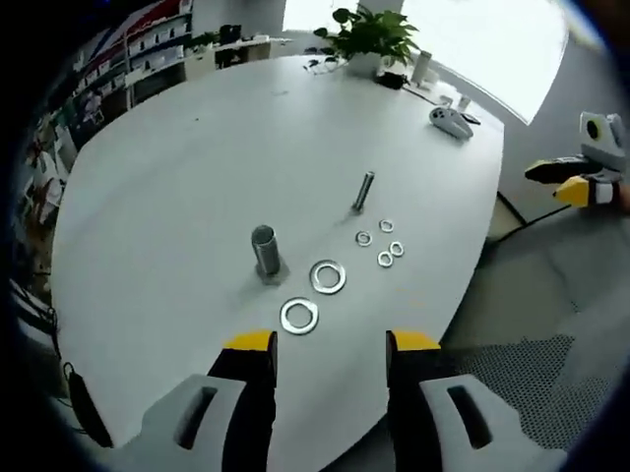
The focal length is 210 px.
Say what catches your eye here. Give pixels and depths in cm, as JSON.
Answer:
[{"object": "white table", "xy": [177, 167], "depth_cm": 26.3}, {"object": "thick upright threaded stud", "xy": [264, 249], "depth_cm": 14.6}]

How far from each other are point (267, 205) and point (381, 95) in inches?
22.77

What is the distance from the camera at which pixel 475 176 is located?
14.60 inches

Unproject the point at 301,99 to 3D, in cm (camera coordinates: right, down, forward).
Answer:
(-6.6, -35.3, 43.4)

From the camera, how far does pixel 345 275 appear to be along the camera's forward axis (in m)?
0.21

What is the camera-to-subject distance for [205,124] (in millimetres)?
339

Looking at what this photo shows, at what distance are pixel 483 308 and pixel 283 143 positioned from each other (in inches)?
15.52

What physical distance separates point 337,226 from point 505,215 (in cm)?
230.8

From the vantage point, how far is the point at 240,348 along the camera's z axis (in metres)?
0.08

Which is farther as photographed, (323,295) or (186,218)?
(186,218)

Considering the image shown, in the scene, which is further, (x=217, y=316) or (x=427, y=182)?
(x=427, y=182)

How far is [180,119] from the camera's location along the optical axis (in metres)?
0.35

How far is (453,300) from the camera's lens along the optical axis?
209mm

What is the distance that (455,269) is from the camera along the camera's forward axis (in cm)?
23.2

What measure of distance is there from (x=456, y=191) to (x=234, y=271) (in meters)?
0.37

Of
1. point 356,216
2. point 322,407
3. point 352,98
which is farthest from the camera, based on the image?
point 352,98

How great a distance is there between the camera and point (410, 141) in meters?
0.39

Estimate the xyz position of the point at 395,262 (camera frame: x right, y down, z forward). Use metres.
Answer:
(0.076, 0.024, 0.227)
